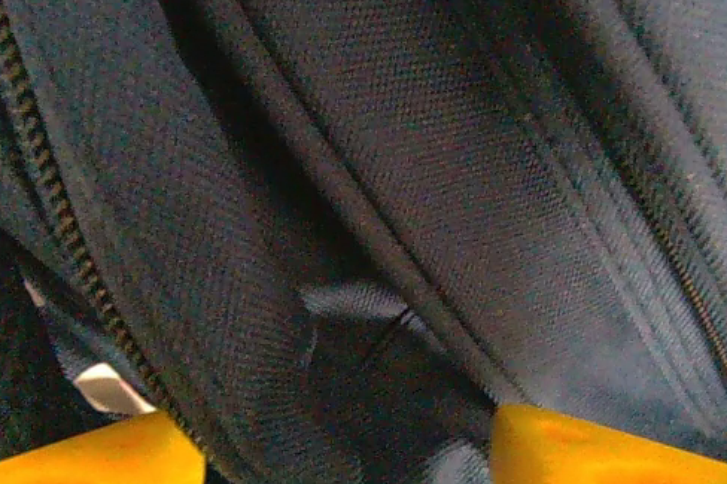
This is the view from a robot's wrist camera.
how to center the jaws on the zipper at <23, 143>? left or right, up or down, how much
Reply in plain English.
To point right at the zipper at <23, 143>, I need to shift 35 millimeters left and 52 millimeters up.
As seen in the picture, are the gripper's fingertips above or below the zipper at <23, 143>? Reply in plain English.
The gripper's fingertips appear below the zipper at <23, 143> in the picture.
